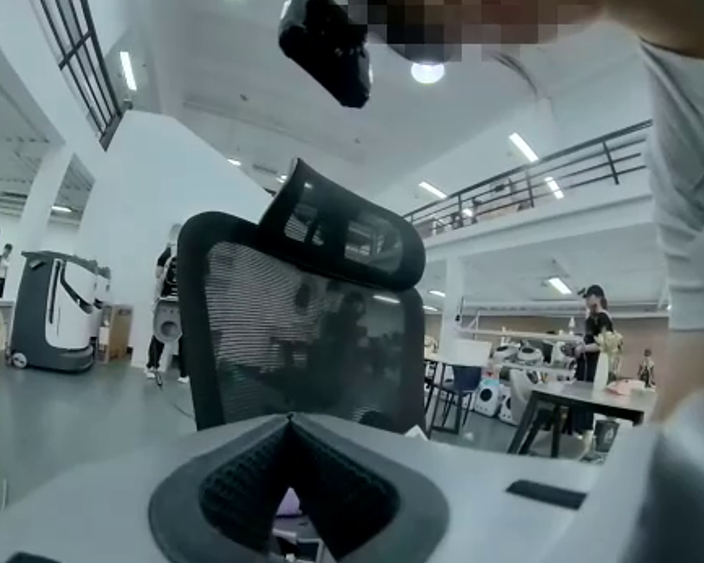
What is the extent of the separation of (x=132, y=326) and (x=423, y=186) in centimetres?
755.8

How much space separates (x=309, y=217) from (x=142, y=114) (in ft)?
14.21

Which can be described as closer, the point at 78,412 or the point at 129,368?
the point at 78,412

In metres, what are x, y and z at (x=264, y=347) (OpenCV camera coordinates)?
(-0.108, 0.083, 0.285)

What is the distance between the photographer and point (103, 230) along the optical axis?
2073 mm

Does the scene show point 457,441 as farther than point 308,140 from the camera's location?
No

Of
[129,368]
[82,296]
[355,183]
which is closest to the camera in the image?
[82,296]

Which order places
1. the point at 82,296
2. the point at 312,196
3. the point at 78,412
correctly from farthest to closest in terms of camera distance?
1. the point at 82,296
2. the point at 78,412
3. the point at 312,196

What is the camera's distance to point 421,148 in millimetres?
5723

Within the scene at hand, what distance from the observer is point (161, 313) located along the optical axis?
1727 mm

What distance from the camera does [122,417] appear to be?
960 millimetres

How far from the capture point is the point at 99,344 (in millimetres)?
1642

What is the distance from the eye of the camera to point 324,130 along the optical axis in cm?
584.0

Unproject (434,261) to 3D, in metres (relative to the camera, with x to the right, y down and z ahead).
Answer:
(1.476, -0.365, 4.432)

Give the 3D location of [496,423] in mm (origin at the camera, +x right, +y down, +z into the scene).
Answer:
(1799, 1617, 2575)

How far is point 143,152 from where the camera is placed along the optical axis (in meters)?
2.42

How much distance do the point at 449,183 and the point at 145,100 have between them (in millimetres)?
7889

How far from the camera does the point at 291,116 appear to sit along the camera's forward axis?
5.42 metres

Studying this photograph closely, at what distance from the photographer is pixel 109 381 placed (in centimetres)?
134.1

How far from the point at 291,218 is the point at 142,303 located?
3.12 meters

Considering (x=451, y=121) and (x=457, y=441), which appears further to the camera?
(x=451, y=121)

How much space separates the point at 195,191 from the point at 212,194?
228mm

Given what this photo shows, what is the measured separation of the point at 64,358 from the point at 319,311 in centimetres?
250.2
